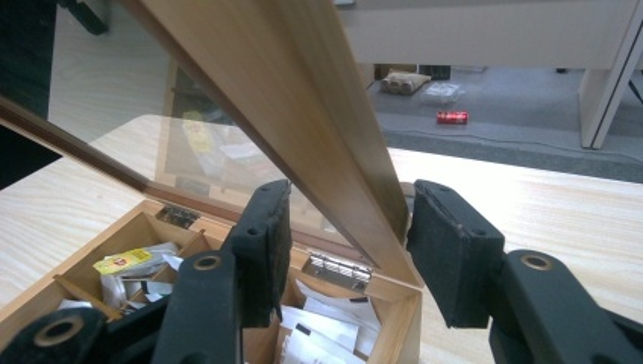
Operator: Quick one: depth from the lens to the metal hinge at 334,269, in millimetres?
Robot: Estimated at 187 mm.
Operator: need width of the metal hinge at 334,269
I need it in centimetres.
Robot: Probably around 1.4 cm.
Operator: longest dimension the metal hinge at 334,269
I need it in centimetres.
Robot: Maybe 3.7 cm.
